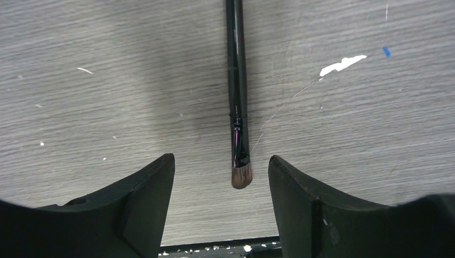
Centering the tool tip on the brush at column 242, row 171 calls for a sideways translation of 0.7 inches right.
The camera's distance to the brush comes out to 7.2 inches.
